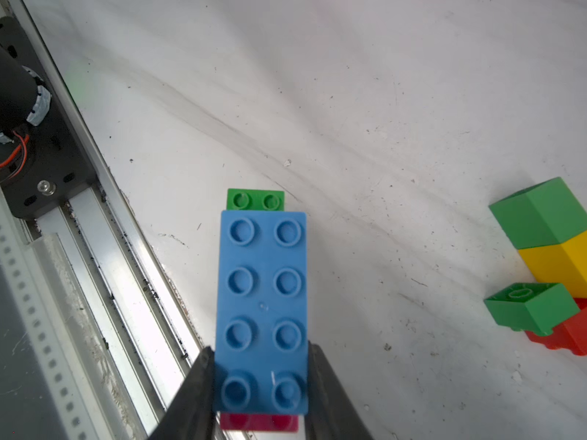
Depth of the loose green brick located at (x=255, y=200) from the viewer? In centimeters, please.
13.0 cm.
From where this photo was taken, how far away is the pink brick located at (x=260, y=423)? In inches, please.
3.3 in.
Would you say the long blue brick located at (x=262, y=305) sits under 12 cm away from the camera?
Yep.
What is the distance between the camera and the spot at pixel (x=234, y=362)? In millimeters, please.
81 mm.
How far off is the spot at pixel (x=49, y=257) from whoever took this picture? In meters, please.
0.176 m.
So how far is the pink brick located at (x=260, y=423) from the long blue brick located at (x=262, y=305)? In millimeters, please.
37 mm.
